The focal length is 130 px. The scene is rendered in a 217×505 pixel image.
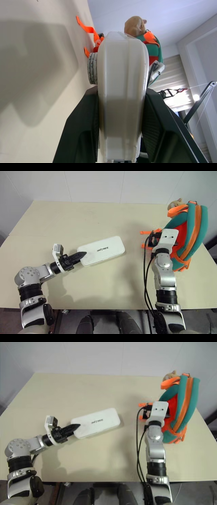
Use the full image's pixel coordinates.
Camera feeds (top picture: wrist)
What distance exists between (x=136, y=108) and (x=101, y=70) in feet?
0.092

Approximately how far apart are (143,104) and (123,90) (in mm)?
14

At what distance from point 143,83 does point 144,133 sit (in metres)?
0.029

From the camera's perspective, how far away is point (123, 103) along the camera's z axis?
72mm

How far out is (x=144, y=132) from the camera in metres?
0.075

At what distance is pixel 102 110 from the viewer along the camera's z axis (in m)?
0.075

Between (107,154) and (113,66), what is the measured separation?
0.199 ft

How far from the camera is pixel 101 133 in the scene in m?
0.083

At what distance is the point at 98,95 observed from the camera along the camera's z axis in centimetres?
7.6

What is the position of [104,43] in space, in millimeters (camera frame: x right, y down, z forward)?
(-2, -20, 71)

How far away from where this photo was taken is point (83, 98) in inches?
2.94

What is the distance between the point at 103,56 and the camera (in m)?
0.070

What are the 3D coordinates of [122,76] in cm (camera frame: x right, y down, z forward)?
(0.7, -0.3, 6.9)

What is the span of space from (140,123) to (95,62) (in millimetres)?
44

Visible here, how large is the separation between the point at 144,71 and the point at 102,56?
0.023 meters

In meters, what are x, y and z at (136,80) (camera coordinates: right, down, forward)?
(0.015, -0.001, 0.069)

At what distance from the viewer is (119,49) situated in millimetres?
69

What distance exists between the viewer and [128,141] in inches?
3.25
